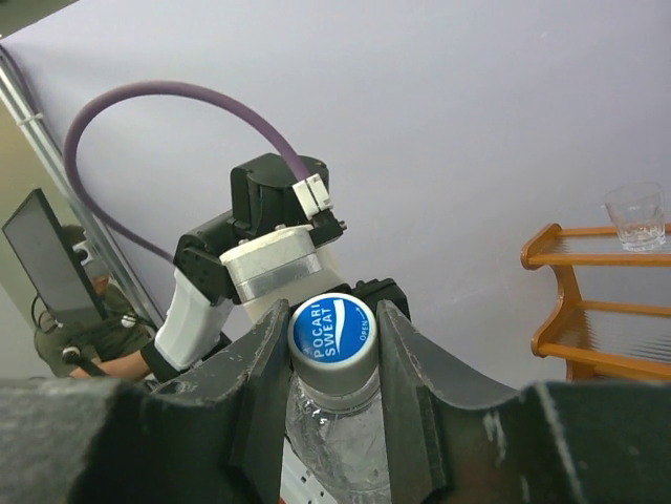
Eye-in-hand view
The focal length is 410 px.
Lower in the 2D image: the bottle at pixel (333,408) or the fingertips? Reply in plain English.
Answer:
The bottle at pixel (333,408) is lower in the 2D image.
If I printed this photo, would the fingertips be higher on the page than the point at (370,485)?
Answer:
Yes.
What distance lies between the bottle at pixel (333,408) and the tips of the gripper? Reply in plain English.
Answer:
About 3.4 cm straight-line.
